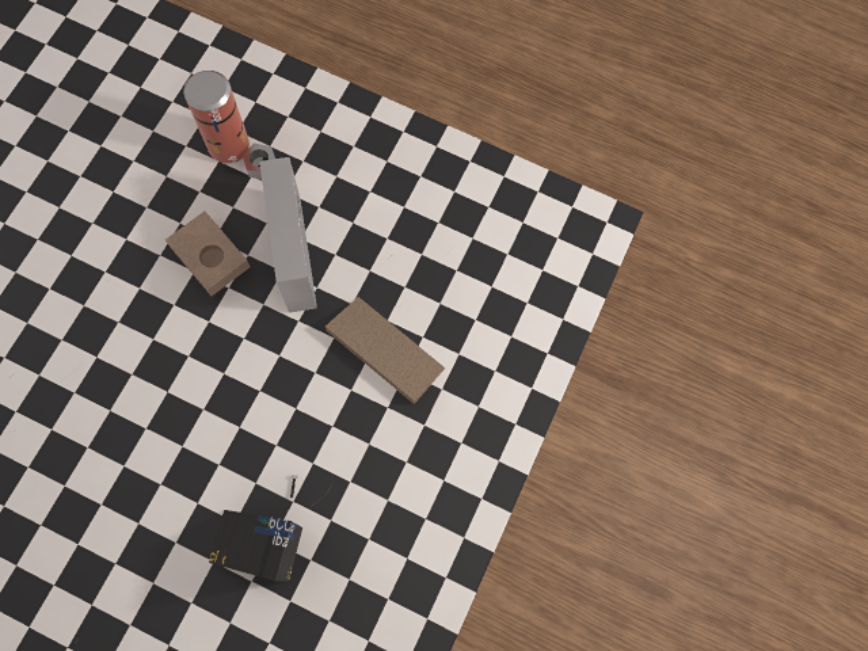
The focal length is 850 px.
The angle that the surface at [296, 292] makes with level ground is 90 deg.
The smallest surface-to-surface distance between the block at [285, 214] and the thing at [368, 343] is 0.029 metres.
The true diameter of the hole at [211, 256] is 0.030 metres.
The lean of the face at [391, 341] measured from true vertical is 71 deg.
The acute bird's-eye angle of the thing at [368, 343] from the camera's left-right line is 40 deg.
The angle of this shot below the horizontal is 73 deg.
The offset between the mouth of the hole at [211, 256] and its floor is 0.012 metres.
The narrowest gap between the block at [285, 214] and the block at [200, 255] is 0.039 metres.
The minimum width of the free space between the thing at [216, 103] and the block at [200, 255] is 0.076 metres.
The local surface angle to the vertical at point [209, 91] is 90 deg.
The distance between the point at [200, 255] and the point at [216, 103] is 0.184 metres.
